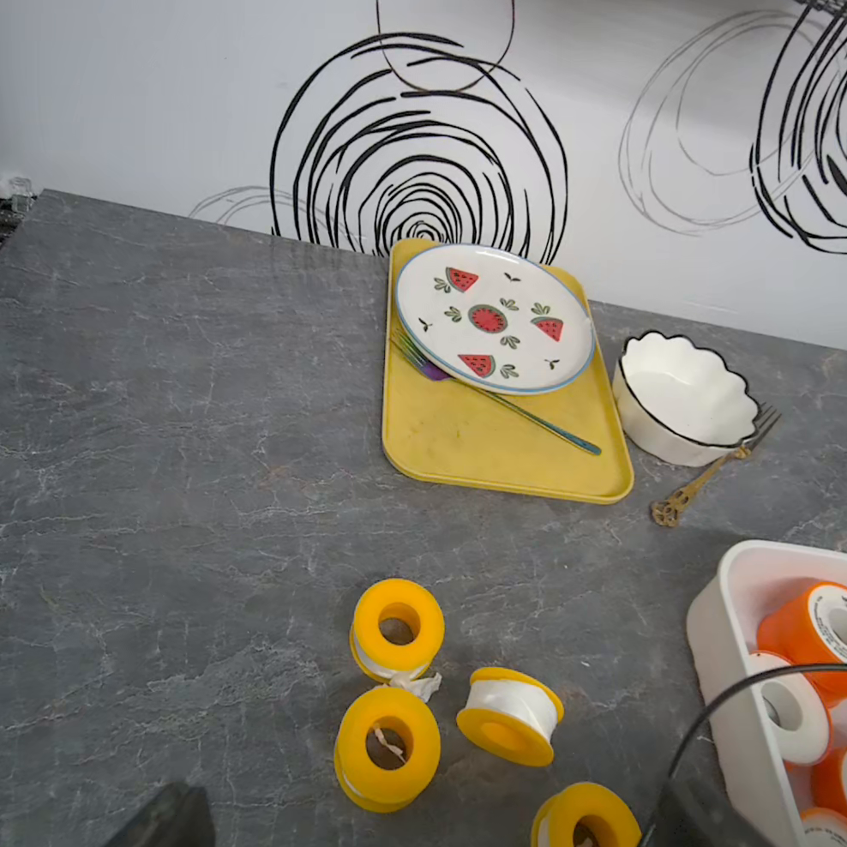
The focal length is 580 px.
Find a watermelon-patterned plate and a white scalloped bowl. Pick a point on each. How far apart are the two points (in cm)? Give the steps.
Watermelon-patterned plate: pixel (496, 320), depth ≈ 58.4 cm
White scalloped bowl: pixel (685, 402), depth ≈ 57.6 cm
Gap across the image ≈ 20.4 cm
Depth gap = 58.4 - 57.6 = 0.8 cm
Total distance = sqrt(gap across the image^2 + depth gap^2) = sqrt(20.4^2 + 0.8^2) = 20.4 cm
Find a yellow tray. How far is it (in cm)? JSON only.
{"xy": [456, 438], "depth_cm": 49.2}
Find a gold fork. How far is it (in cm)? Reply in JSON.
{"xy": [668, 509], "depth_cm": 49.9}
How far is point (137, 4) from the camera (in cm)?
48.2
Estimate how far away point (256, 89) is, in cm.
52.9
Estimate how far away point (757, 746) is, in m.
0.34
